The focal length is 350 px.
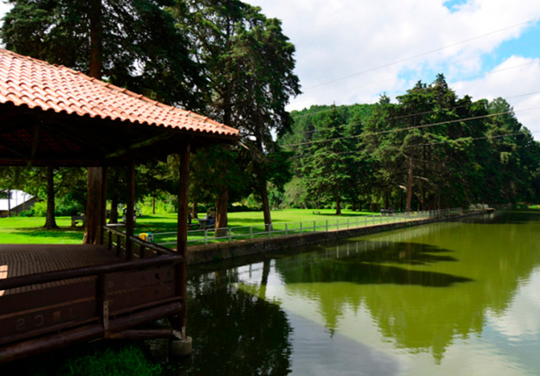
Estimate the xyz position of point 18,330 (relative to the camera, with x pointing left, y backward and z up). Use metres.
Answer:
(3.35, -4.65, -1.89)

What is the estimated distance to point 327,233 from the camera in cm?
2584

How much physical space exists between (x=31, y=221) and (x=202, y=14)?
2360 centimetres

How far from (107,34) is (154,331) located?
12.0m

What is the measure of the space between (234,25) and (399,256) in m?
17.6

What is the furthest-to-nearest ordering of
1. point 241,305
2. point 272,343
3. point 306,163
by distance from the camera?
point 306,163
point 241,305
point 272,343

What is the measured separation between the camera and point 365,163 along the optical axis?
54875mm

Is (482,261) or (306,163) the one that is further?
(306,163)

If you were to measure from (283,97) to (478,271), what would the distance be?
15.8m

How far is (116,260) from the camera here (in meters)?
8.83

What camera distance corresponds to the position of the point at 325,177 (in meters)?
52.3

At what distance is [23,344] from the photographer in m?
4.63

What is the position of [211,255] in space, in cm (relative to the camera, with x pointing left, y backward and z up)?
(284, -1689, -324)

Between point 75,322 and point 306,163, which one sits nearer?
point 75,322

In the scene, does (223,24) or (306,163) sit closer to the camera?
(223,24)

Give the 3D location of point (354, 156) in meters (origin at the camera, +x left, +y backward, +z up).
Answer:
(-12.95, -53.81, 4.79)

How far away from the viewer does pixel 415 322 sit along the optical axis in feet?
30.5

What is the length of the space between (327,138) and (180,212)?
48907 millimetres

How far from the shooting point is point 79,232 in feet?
75.6

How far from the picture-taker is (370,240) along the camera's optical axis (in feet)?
88.4

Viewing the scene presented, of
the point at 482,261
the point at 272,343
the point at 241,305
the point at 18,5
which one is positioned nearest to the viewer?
the point at 272,343

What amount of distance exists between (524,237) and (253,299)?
27299mm

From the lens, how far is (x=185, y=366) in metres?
6.52
